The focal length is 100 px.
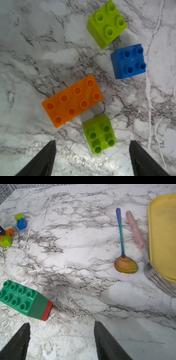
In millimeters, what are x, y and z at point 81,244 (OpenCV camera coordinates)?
(-19, -71, 287)

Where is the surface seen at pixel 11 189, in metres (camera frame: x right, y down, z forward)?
(-0.510, -0.526, 0.588)

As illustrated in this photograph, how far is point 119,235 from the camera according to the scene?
0.947ft

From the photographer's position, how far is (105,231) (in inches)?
11.82

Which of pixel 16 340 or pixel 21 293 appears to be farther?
pixel 21 293

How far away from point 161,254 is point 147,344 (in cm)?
15.9

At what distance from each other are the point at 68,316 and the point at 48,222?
30.9 centimetres

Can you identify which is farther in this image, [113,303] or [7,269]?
[7,269]

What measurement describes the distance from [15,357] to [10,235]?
428 mm

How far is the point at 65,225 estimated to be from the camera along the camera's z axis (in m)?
0.33

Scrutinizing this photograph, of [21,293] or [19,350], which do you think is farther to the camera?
[21,293]

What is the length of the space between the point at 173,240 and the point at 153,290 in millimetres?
113

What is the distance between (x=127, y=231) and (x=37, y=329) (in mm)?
299

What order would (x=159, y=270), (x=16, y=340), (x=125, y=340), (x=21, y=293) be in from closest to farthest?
(x=16, y=340)
(x=21, y=293)
(x=125, y=340)
(x=159, y=270)

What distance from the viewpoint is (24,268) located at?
26.8 cm

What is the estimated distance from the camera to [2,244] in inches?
12.13

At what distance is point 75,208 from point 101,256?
22.4 cm

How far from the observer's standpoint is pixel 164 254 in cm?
24.8

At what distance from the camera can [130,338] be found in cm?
18.6

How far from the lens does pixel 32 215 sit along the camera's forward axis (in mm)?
394

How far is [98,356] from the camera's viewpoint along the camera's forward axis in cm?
9.1

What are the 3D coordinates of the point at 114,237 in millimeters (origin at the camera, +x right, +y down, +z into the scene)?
(61, -82, 287)

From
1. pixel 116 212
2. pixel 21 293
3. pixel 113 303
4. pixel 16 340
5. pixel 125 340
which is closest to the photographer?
pixel 16 340
